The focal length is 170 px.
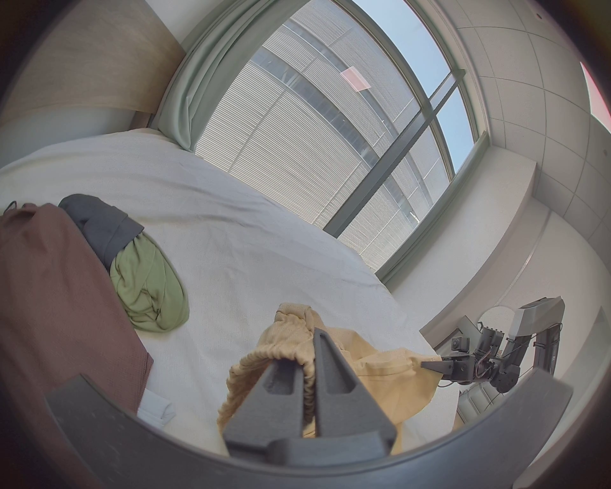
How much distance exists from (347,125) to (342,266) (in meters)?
1.075

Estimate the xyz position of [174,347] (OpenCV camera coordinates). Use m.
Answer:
(-0.163, 0.128, 0.151)

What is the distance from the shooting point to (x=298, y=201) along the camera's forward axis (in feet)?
4.399

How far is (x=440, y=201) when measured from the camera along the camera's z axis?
163.0cm

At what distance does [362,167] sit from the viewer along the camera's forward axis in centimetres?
135.5

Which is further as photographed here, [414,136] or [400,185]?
[400,185]

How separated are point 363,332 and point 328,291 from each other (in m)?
0.179

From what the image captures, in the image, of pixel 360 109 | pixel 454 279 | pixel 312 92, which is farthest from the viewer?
pixel 454 279

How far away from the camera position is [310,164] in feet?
3.916

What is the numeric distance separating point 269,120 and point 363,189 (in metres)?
0.953

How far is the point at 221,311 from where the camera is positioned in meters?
0.243

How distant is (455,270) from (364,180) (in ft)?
4.758

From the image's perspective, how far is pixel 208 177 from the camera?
0.641 m

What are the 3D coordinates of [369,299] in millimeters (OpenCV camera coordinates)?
(315, 267, 756)

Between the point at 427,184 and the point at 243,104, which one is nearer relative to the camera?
the point at 243,104

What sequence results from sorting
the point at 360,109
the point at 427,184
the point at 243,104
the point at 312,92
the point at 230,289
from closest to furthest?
1. the point at 230,289
2. the point at 243,104
3. the point at 312,92
4. the point at 360,109
5. the point at 427,184

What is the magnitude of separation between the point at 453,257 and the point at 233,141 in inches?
94.49

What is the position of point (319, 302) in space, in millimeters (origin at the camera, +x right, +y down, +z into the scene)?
(40, 164, 454)

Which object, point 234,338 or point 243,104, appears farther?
point 243,104

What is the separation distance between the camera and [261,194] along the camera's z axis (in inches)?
38.90

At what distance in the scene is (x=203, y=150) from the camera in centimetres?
88.2

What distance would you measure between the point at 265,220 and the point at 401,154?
1347 mm

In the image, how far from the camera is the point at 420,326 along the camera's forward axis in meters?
1.514
